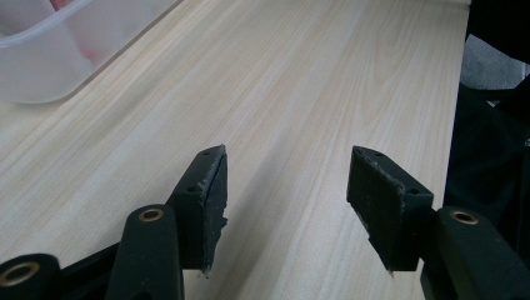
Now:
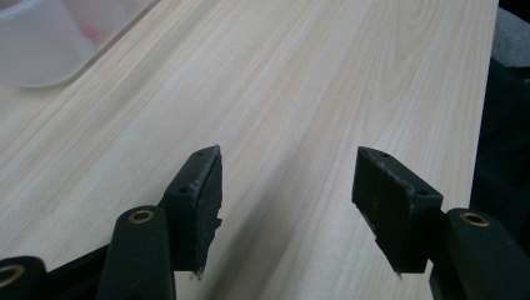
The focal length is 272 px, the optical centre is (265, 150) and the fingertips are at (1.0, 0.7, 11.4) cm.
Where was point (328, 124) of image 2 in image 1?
[312, 143]
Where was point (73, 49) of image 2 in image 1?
[72, 69]
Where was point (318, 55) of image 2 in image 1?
[303, 78]
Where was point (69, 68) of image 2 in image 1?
[67, 86]
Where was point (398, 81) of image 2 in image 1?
[376, 104]
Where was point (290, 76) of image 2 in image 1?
[277, 98]
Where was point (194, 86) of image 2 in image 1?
[186, 106]
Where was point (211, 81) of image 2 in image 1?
[203, 101]
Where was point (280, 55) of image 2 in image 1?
[268, 78]
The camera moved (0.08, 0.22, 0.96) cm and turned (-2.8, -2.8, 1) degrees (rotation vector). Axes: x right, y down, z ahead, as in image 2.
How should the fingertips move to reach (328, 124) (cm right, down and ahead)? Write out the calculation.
Same point in image 1: (312, 143)
Lens distortion: small
Without the rotation = (312, 143) rotated by (2.8, 2.8, -1) degrees = (326, 129)
Disparity in y = 129 - 124 = 5 px, too small to triangulate
Depth ≈ 16.3 cm
Right of the camera = (x - centre x) * depth / focal length = (328 - 265) * 16.3 / 272 = 3.8 cm
Down from the camera = (y - centre y) * depth / focal length = (124 - 150) * 16.3 / 272 = -1.6 cm
Offset = (right, down, depth) - fingertips = (3.8, -1.6, 16.3) - (1.0, 0.7, 11.4) = (2.8, -2.3, 4.9) cm
Between the fingers? no
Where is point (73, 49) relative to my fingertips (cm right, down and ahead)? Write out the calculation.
Same point in image 1: (72, 69)
Lens distortion: small, but the parallax is too slight for a reliable depth
Depth ≈ 12.5 cm
Right of the camera = (x - centre x) * depth / focal length = (73 - 265) * 12.5 / 272 = -8.8 cm
Down from the camera = (y - centre y) * depth / focal length = (49 - 150) * 12.5 / 272 = -4.6 cm
Offset = (right, down, depth) - fingertips = (-8.8, -4.6, 12.5) - (1.0, 0.7, 11.4) = (-9.8, -5.3, 1.1) cm
Between the fingers? no
